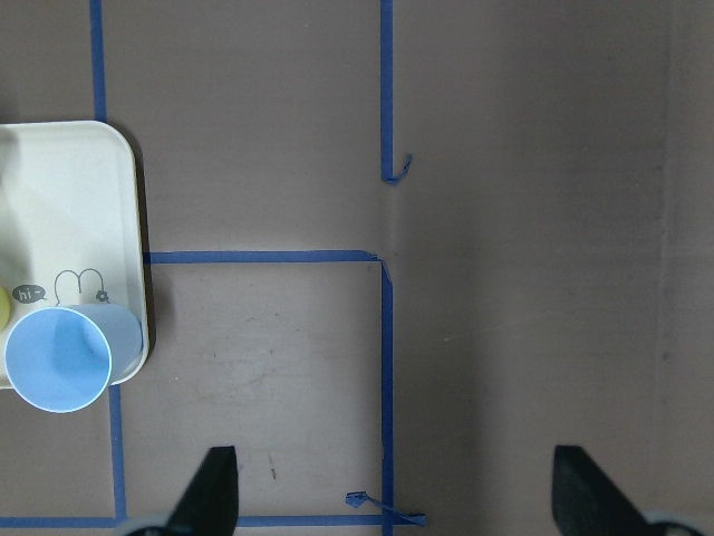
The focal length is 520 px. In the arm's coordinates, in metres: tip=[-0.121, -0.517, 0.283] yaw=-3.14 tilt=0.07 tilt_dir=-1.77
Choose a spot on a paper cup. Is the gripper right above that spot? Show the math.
Paper cup: at (65, 352)
Spot straight below the gripper: (372, 321)
Gap right in the picture ~ -0.253 m
Gap up in the picture ~ -0.017 m
Picture right, in the arm's axes = (cos(yaw), sin(yaw)) = (cos(-3.14), sin(-3.14)) = (-1.000, -0.002)
Picture up, in the arm's axes = (-sin(yaw), cos(yaw)) = (0.002, -1.000)
Move = gap right * picture right + gap up * picture up = -0.253 * (-1.000, -0.002) + (-0.017) * (0.002, -1.000) = (0.253, 0.018) m
Target = tip + move = (-0.121, -0.517) + (0.253, 0.018) = (0.132, -0.499) m
Length of the move = sqrt(0.253**2 + 0.018**2) = 0.254 m
Lined up (within 0.02 m)? 0.254 >= 0.02, so no
